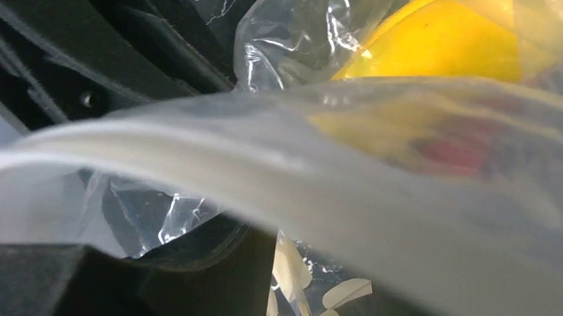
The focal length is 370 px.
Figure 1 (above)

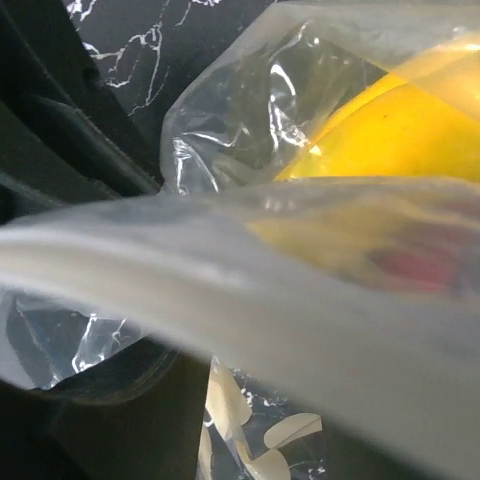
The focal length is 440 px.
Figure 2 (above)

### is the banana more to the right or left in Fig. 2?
Right.

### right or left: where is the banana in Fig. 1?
Right.

